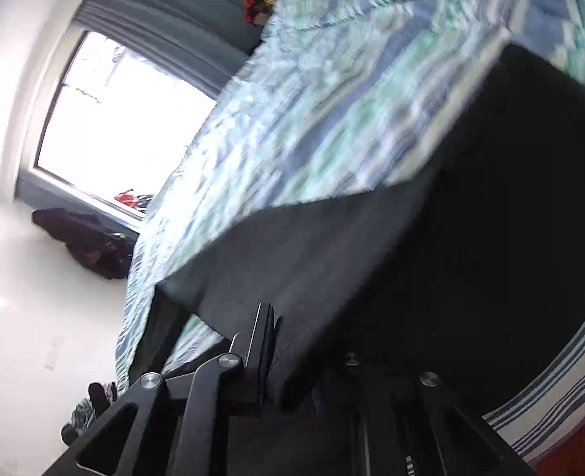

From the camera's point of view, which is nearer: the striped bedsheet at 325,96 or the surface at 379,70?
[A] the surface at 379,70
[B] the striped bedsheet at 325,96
[A]
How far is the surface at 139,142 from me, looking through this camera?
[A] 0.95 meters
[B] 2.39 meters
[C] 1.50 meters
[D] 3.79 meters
[B]
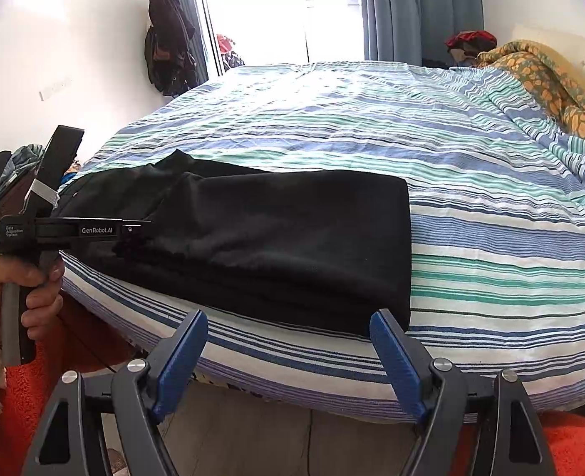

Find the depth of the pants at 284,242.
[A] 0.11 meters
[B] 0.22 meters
[B]
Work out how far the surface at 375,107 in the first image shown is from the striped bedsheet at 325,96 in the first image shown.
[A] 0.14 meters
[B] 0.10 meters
[A]
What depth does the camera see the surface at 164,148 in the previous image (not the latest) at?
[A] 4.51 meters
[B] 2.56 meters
[B]
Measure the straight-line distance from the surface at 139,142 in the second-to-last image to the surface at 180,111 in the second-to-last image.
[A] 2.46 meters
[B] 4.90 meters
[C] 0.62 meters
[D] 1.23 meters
[C]
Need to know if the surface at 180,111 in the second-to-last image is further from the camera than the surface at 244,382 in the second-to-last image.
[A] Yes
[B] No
[A]
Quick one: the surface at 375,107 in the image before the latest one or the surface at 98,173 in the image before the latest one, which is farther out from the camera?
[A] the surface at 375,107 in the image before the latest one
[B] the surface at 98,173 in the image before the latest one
[B]
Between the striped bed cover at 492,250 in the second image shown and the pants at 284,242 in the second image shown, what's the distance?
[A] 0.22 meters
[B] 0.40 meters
[A]
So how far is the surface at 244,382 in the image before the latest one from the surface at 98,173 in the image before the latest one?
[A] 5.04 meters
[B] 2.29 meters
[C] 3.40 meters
[C]
